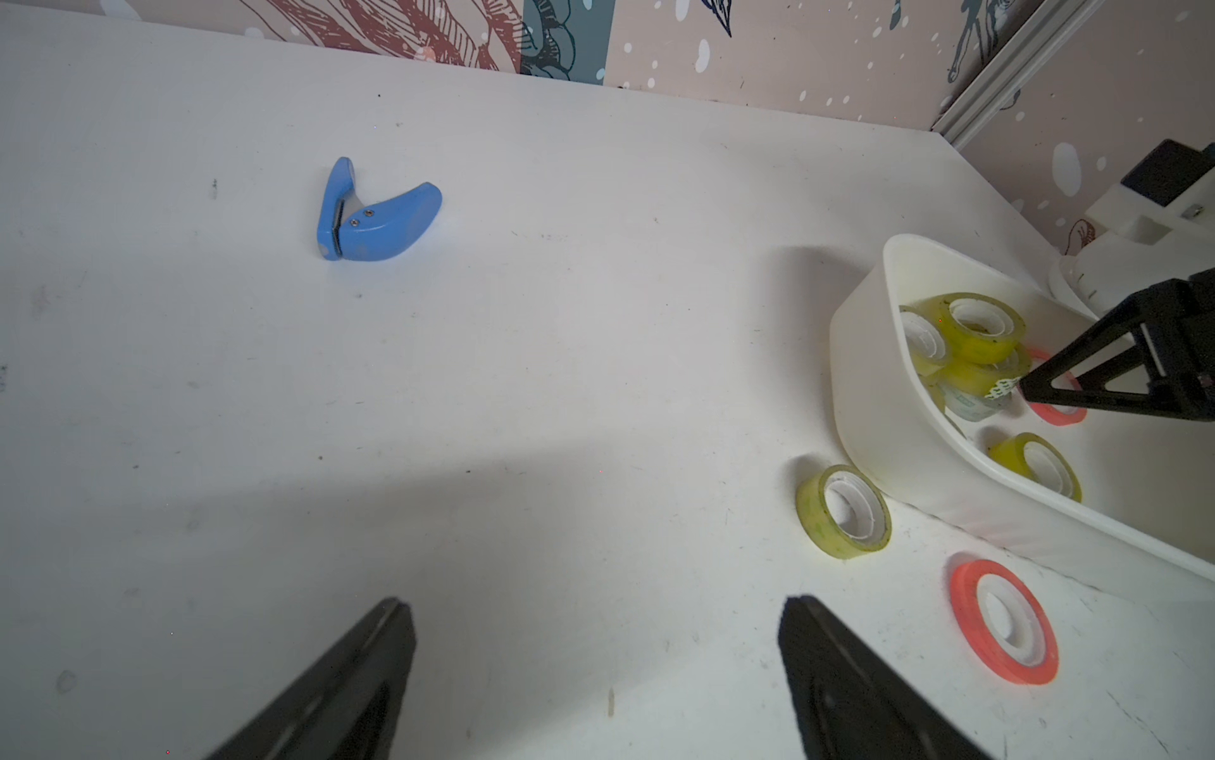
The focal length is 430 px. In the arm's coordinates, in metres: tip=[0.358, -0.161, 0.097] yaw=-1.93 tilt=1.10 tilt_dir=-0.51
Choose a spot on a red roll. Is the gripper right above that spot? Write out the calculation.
Red roll: at (1019, 653)
Going straight down, the gripper lands at: (535, 644)
Gap right in the picture ≈ 0.247 m
Gap up in the picture ≈ 0.000 m
Picture right, in the arm's axes = (cos(yaw), sin(yaw)) = (cos(-1.93), sin(-1.93)) = (-0.352, -0.936)
Picture up, in the arm's axes = (-sin(yaw), cos(yaw)) = (0.936, -0.352)
Move = gap right × picture right + gap up × picture up = 0.247 × (-0.352, -0.936) + 0.000 × (0.936, -0.352) = (-0.087, -0.231) m
New position = tip + move = (0.358, -0.161) + (-0.087, -0.231) = (0.271, -0.392) m
Distance to move = √((-0.087)² + (-0.231)²) = 0.247 m
Lined up (within 0.02 m)? 0.247 ≥ 0.02, so no
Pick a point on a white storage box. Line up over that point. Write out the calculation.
White storage box: at (943, 476)
Going straight down, the gripper lands at: (535, 644)
Gap right in the picture ≈ 0.178 m
Gap up in the picture ≈ 0.063 m
Picture right, in the arm's axes = (cos(yaw), sin(yaw)) = (cos(-1.93), sin(-1.93)) = (-0.352, -0.936)
Picture up, in the arm's axes = (-sin(yaw), cos(yaw)) = (0.936, -0.352)
Move = gap right × picture right + gap up × picture up = 0.178 × (-0.352, -0.936) + 0.063 × (0.936, -0.352) = (-0.004, -0.189) m
New position = tip + move = (0.358, -0.161) + (-0.004, -0.189) = (0.354, -0.350) m
Distance to move = √((-0.004)² + (-0.189)²) = 0.189 m
Lined up before the move (within 0.02 m)? 0.189 ≥ 0.02, so no
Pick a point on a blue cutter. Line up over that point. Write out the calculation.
Blue cutter: at (361, 233)
Going straight down, the gripper lands at: (535, 644)
Gap right in the picture ≈ -0.105 m
Gap up in the picture ≈ 0.163 m
Picture right, in the arm's axes = (cos(yaw), sin(yaw)) = (cos(-1.93), sin(-1.93)) = (-0.352, -0.936)
Picture up, in the arm's axes = (-sin(yaw), cos(yaw)) = (0.936, -0.352)
Move = gap right × picture right + gap up × picture up = -0.105 × (-0.352, -0.936) + 0.163 × (0.936, -0.352) = (0.190, 0.041) m
New position = tip + move = (0.358, -0.161) + (0.190, 0.041) = (0.548, -0.120) m
Distance to move = √(0.190² + 0.041²) = 0.194 m
Lined up before the move (within 0.02 m)? 0.194 ≥ 0.02, so no
